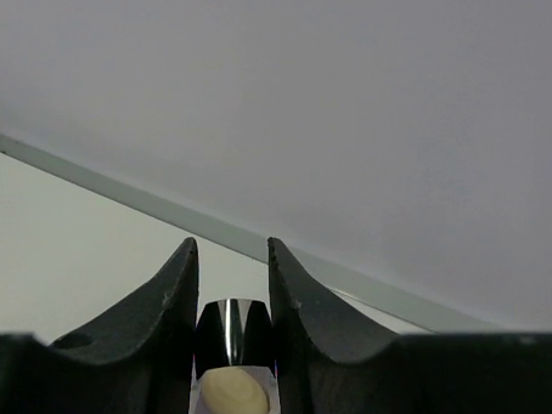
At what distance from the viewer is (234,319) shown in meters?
0.114

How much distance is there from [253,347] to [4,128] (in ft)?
1.620

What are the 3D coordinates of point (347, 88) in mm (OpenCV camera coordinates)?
(40, -67, 269)

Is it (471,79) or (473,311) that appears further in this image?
(473,311)

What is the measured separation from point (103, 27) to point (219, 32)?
104 millimetres

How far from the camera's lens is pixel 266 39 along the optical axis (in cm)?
27.5

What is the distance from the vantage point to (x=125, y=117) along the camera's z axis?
381mm

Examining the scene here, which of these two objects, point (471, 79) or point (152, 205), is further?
point (152, 205)

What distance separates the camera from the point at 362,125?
0.916 ft

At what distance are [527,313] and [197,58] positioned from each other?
26.2 cm

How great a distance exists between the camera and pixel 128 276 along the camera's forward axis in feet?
1.080

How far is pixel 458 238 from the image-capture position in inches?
11.59

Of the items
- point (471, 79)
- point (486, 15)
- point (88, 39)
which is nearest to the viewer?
point (486, 15)

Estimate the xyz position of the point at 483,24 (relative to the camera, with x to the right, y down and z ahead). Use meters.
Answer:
(0.093, -0.082, 0.217)

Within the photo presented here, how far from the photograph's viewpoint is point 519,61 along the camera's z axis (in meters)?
0.219

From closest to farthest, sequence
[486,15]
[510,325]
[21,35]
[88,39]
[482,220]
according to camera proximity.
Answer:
[486,15] < [482,220] < [510,325] < [88,39] < [21,35]

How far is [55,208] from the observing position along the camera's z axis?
386mm

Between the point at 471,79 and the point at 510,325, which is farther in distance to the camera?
the point at 510,325

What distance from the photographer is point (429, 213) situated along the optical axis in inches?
11.56

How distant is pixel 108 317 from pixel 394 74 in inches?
8.21

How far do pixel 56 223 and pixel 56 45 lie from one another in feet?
0.480

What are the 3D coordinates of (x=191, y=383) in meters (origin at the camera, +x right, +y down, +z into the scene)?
(-0.023, 0.047, 0.128)

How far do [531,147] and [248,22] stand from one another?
0.165m
